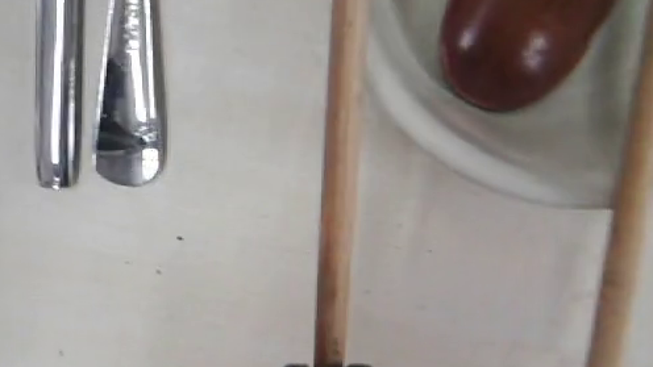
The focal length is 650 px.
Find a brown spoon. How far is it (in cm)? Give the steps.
Pixel: (528, 20)
Edge pixels: (440, 36), (593, 36)
Span in pixels = 593 - 440 = 153 px
Real span ≈ 4.0 cm
Depth = focal length * real span / span in pixels = 650 * 4.0 / 153 = 17.0 cm
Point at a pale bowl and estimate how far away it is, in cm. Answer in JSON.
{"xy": [444, 138], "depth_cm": 14.3}
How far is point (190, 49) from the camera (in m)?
0.189
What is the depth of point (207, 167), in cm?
19.6
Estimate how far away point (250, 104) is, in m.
0.192
